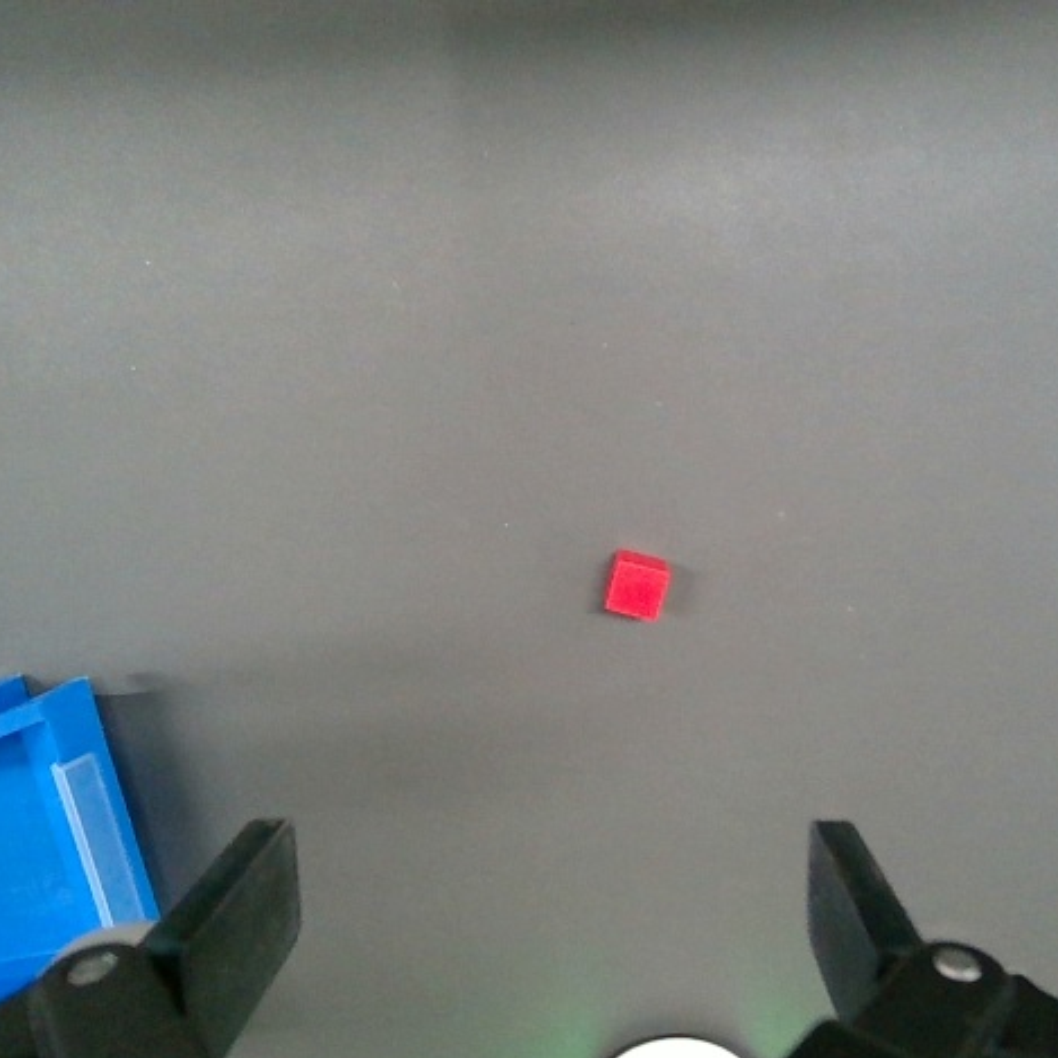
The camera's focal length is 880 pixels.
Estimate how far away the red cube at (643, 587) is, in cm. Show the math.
True size: about 4.0 cm
Edge pixels: (609, 579), (666, 593)
Size in the image = sqrt((666 - 609)^2 + (593 - 579)^2) = 59 px
Distance = focal length * true size / size in the image = 880 * 4.0 / 59 = 59.7 cm
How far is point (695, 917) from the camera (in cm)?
67.4
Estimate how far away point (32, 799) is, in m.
0.631
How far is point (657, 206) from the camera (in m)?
0.571
